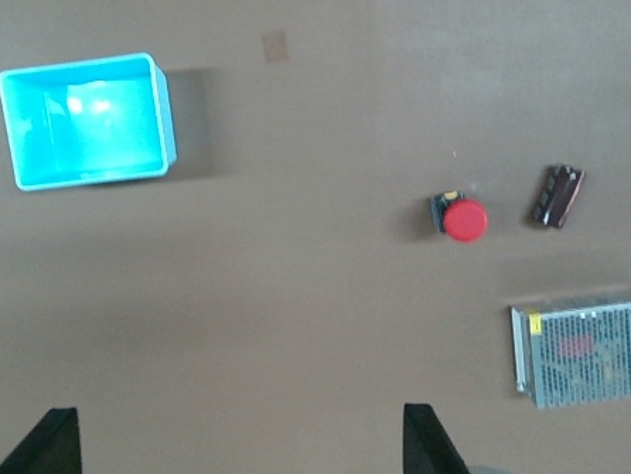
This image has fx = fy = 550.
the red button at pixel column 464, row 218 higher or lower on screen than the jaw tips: higher
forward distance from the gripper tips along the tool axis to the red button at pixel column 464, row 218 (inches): 13.0
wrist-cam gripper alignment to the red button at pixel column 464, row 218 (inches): 6.9 to the right; 1.1 up
